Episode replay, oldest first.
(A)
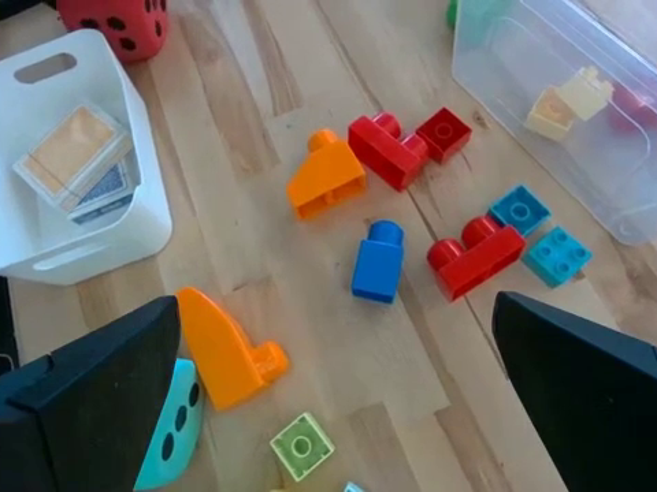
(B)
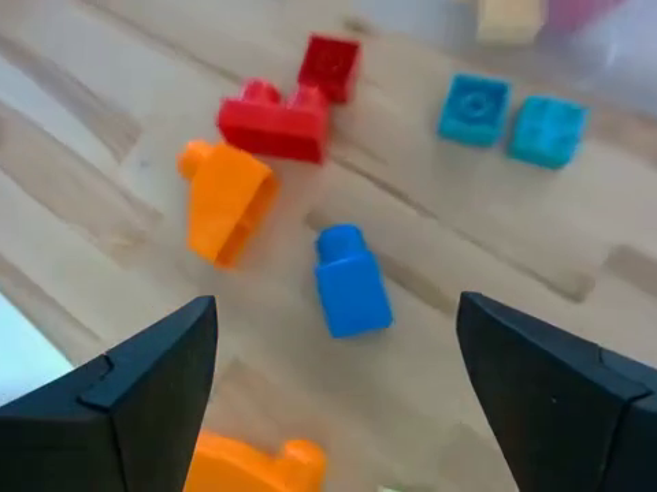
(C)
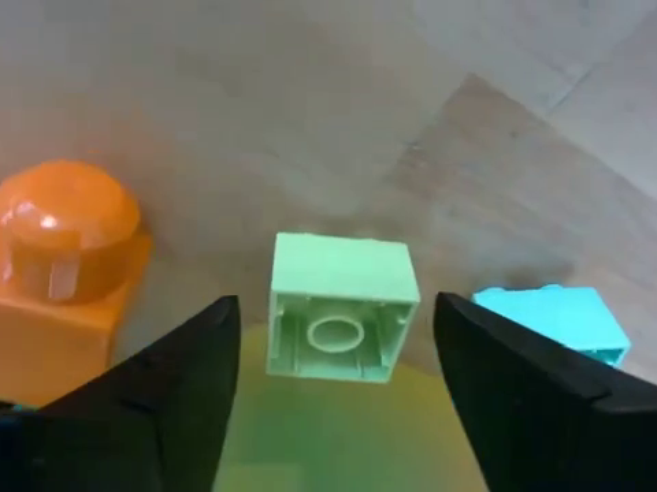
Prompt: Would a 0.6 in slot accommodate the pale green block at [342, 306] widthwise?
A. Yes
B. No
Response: B

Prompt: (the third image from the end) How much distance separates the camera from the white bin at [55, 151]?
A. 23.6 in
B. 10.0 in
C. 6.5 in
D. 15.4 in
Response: D

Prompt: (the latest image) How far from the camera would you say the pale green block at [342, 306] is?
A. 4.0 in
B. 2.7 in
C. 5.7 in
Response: A

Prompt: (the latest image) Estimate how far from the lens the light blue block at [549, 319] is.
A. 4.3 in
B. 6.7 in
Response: A

